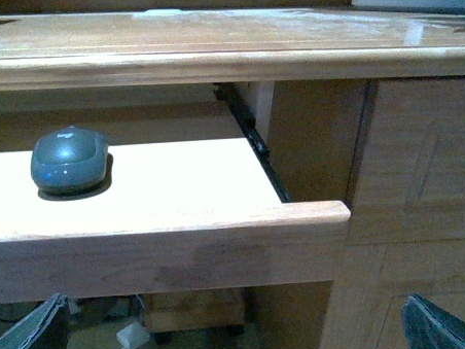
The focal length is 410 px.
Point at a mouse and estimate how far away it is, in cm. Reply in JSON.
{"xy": [69, 156], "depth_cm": 30.3}
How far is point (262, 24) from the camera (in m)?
0.532
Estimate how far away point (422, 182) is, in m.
0.430
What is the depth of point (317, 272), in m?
0.249
